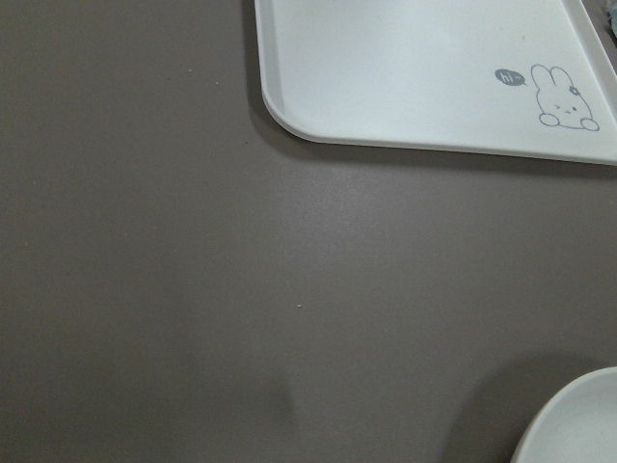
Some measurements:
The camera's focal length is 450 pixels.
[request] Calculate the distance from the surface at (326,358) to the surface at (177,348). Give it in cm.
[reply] about 7.2cm
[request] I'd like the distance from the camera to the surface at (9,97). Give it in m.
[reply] about 0.231m
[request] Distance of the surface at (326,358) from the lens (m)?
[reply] about 0.223m
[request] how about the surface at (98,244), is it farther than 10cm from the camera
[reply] yes
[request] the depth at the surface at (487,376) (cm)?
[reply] about 24.4cm
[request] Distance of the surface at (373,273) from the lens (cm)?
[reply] about 25.0cm
